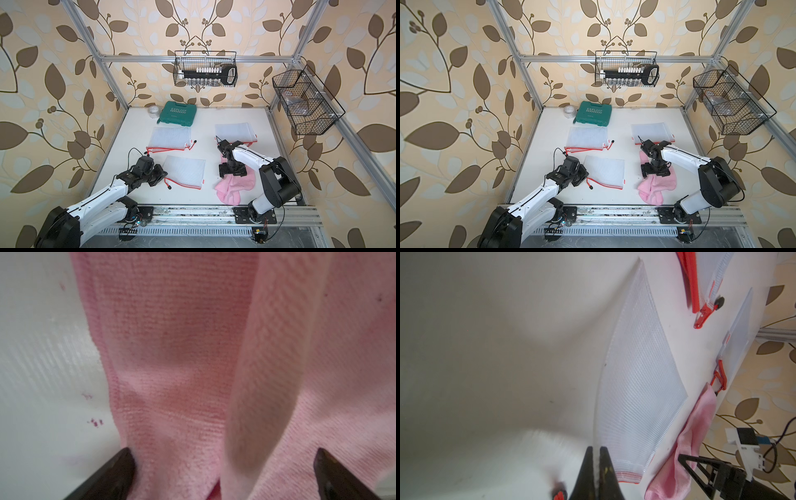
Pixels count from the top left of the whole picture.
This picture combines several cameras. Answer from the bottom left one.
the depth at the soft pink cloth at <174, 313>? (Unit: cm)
7.3 cm
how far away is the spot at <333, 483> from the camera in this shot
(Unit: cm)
7.5 cm
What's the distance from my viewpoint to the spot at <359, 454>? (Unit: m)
0.125 m
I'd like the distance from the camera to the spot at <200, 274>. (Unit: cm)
6.7 cm
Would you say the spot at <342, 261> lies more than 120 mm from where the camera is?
No
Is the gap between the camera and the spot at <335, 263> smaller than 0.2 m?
Yes
